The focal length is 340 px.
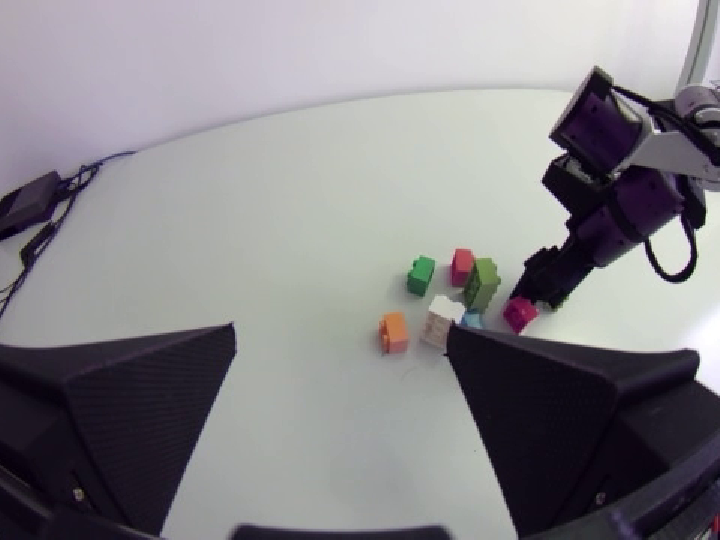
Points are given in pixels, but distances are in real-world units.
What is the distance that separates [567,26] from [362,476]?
38.97 inches

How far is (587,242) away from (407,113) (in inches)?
18.89

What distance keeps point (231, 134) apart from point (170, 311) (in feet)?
1.29

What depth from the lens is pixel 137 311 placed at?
37.8 cm

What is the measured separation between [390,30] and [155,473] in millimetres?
718

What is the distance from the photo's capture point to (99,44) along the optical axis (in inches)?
15.32

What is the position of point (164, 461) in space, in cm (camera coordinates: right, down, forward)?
(-4.7, 4.9, 6.5)

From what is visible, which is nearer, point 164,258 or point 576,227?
point 576,227

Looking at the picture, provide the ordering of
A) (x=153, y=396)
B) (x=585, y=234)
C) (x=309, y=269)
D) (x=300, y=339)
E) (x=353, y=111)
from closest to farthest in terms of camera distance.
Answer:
(x=153, y=396), (x=585, y=234), (x=300, y=339), (x=309, y=269), (x=353, y=111)

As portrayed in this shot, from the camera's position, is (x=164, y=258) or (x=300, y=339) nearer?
(x=300, y=339)

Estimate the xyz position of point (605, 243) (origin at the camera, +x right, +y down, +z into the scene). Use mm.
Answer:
(200, -17, 224)

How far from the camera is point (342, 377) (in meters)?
0.33

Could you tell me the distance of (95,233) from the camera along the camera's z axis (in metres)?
0.47

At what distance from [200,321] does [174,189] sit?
0.912 feet

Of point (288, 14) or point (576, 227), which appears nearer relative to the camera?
point (576, 227)

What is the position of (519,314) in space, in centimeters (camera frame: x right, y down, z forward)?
(16.8, 4.8, 33.0)

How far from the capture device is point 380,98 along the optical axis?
0.65 metres

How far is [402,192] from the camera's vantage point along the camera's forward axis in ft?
1.58

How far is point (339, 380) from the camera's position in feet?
1.09

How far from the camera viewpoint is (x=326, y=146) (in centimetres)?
55.6

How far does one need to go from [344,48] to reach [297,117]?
0.17m

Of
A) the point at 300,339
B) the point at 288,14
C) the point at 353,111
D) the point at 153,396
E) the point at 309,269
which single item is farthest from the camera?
the point at 353,111

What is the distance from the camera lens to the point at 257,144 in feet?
1.87
